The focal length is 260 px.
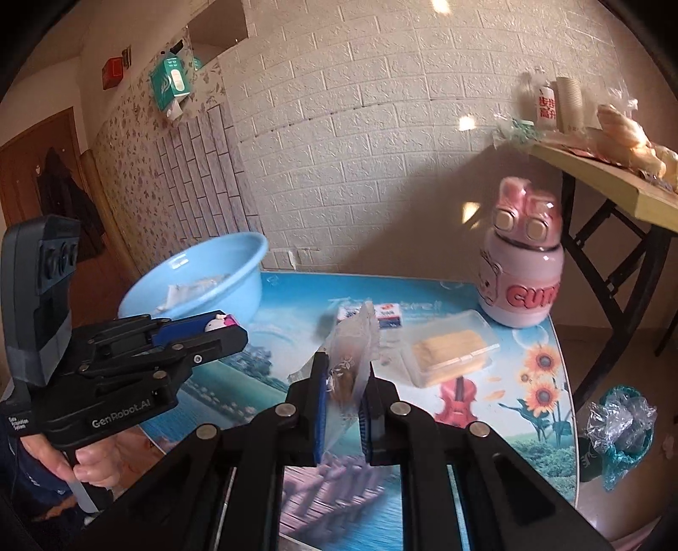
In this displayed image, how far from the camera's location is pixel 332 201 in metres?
0.84

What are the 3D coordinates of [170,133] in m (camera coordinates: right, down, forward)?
(-0.806, -0.748, 0.857)

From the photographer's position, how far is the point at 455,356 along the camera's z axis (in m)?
0.23

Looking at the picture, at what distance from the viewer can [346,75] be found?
0.56m

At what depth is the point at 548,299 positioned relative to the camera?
0.711ft

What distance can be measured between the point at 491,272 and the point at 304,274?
0.31 meters

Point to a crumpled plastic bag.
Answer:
(623, 429)

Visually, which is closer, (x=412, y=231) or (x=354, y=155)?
(x=354, y=155)

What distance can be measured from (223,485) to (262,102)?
96.9 cm

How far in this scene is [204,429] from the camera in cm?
6.5

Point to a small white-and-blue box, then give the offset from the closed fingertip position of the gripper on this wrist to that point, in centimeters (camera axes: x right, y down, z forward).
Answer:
(388, 315), offset (5.3, -1.0, 15.6)

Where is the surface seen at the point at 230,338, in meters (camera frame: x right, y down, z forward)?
(-0.070, 0.030, 0.153)

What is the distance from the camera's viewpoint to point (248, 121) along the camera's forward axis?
741 millimetres

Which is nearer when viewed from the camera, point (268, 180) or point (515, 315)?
point (515, 315)

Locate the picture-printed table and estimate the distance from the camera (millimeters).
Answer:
[529,382], 193 millimeters

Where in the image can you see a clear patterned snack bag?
(354, 339)

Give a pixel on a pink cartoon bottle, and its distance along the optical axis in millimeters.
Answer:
[524, 270], 212 millimeters

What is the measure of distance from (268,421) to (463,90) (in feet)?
2.59

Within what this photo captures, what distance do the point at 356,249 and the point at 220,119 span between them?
0.75 metres

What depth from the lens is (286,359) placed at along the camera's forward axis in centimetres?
28.7

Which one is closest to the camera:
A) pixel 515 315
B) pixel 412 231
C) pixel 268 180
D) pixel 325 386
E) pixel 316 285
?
pixel 325 386

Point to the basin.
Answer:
(200, 279)

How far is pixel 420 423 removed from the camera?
0.235 ft
